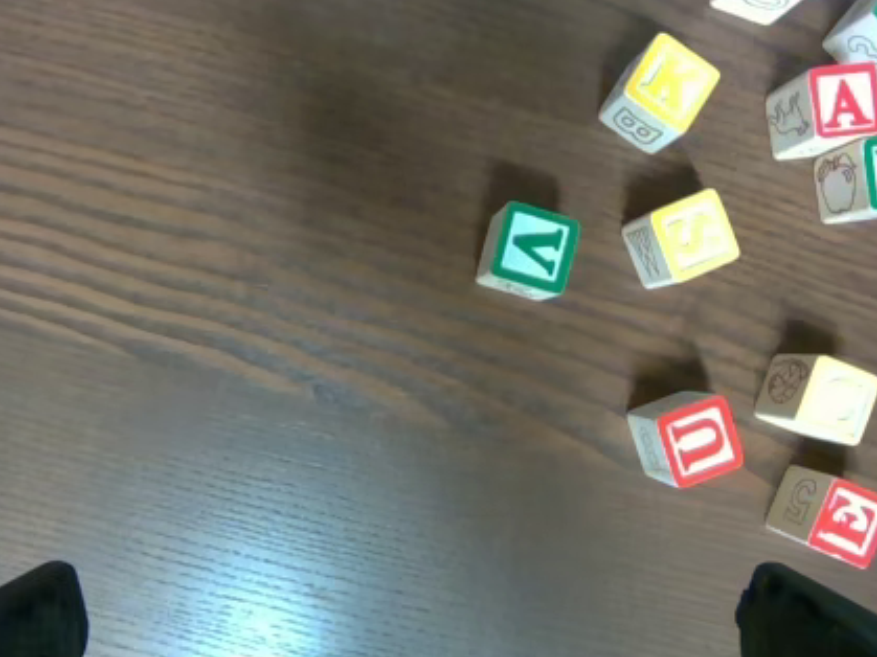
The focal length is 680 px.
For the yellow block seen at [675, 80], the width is 31 mm.
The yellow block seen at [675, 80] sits 266 mm from the camera.
